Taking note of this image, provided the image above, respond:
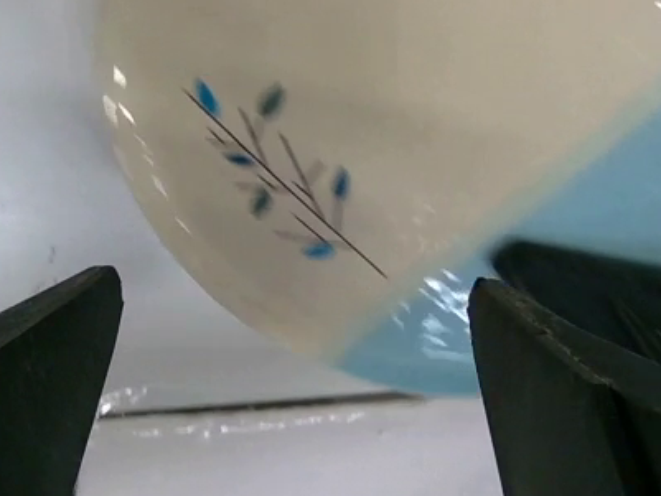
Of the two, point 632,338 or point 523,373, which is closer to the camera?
point 523,373

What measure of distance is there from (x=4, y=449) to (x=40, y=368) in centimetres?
1.5

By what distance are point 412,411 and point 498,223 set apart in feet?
0.809

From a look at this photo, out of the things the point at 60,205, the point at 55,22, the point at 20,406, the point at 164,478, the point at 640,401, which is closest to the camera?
the point at 640,401

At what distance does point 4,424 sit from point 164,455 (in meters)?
0.273

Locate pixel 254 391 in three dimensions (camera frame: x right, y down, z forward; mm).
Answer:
(-43, 81, 369)

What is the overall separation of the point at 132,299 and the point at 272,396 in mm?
110

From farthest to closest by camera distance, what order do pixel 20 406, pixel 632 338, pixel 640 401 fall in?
pixel 632 338 > pixel 20 406 > pixel 640 401

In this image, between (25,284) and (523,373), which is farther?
(25,284)

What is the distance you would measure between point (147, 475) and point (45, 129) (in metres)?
0.197

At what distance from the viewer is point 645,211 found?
209mm

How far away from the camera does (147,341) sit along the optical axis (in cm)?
32.3

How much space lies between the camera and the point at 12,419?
10.0 centimetres

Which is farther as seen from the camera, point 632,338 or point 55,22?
point 55,22

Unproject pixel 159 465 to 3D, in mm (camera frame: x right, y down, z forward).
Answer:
(-93, 118, 354)

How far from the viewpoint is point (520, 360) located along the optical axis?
0.114 meters

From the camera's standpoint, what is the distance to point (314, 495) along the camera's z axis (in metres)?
0.422

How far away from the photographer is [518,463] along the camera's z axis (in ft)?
0.381

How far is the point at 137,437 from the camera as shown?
34.1 centimetres

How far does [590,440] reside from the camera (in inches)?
3.36

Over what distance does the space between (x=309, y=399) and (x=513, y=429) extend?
0.931 ft

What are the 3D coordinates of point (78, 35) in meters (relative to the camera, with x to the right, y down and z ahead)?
(-0.099, -0.083, 0.247)

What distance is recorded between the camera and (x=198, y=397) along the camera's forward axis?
35.2 cm
